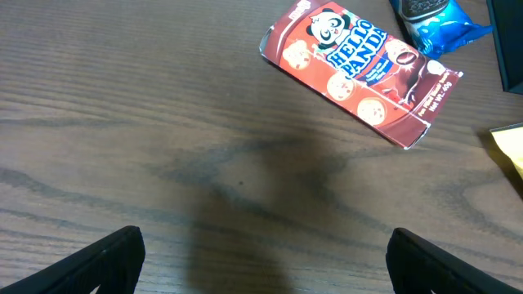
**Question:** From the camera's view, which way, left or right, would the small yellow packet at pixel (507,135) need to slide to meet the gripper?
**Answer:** left

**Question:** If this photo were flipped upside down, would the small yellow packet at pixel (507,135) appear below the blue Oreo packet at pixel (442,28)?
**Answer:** no

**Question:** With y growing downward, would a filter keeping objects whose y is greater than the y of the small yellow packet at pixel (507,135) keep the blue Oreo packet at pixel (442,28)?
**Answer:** no

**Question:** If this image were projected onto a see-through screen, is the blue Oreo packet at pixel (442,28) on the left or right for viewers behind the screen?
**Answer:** left

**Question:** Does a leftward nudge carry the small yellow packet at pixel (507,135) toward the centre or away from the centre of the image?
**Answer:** toward the centre

